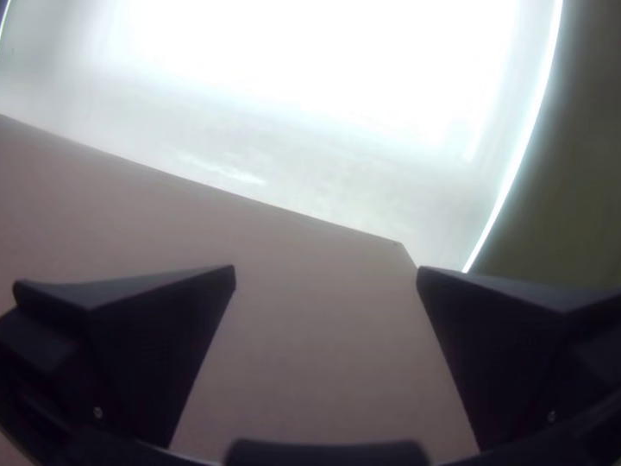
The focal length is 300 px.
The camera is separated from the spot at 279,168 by 25 inches.
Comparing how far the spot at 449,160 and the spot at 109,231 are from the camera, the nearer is the spot at 109,231.
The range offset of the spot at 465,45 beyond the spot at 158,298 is 18 inches.
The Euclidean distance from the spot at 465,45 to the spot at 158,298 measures 29 inches.
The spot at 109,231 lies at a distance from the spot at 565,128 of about 38 inches.
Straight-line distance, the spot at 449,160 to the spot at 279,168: 16 inches.
